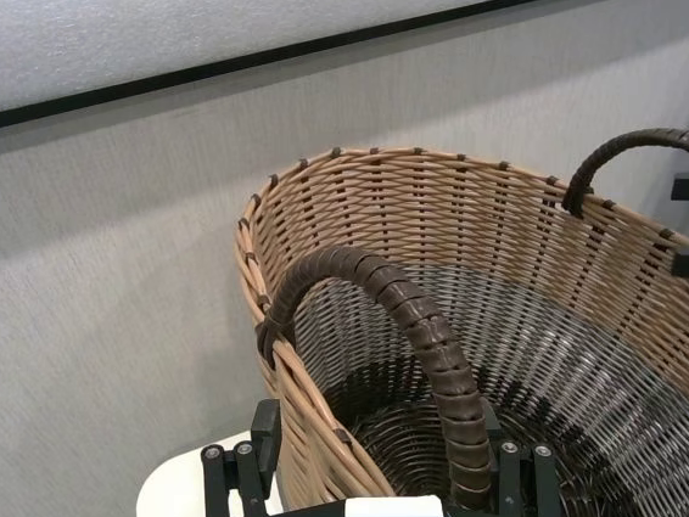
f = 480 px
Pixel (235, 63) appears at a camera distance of 42.4 cm.
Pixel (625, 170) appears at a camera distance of 94.4 cm.
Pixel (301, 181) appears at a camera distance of 41.4 cm.
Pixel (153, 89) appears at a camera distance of 39.8 cm.
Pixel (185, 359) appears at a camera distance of 58.9 cm.
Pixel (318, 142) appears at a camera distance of 54.0 cm.
